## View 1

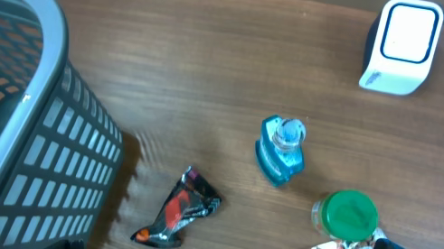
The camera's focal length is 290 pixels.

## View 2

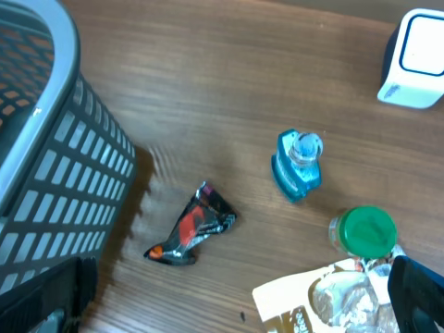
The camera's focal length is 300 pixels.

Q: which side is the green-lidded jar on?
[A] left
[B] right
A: B
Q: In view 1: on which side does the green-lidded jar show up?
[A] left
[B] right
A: B
